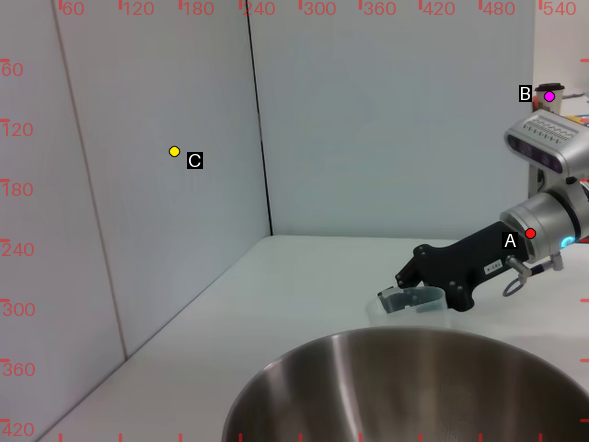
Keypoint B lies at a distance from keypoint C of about 152.1 cm.
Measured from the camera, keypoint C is 67.1 cm away.
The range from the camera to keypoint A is 51.0 cm.
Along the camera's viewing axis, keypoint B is 180.1 cm out.
